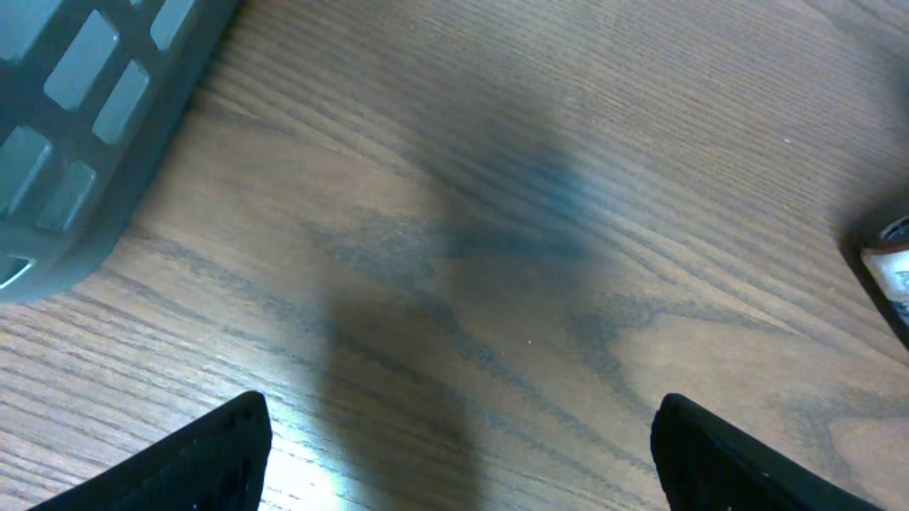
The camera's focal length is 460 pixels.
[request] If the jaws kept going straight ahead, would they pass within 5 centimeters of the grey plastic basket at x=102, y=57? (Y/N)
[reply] N.
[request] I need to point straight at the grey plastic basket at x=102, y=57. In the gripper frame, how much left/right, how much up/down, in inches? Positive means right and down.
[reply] (-4.0, -2.6)
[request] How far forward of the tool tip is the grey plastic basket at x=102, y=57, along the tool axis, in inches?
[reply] 2.9
